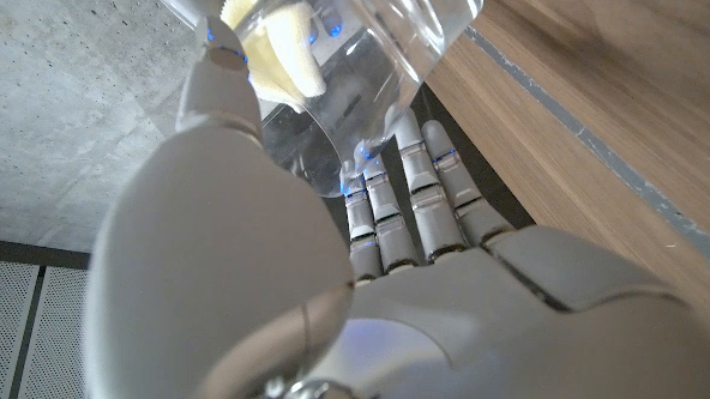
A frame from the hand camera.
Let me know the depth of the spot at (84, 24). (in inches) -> ~27.3 in
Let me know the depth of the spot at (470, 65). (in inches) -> ~13.9 in
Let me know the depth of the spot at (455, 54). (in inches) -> ~15.0 in
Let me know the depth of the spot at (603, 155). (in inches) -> ~8.3 in
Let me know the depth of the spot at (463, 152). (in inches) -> ~20.7 in
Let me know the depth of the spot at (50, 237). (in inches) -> ~44.4 in
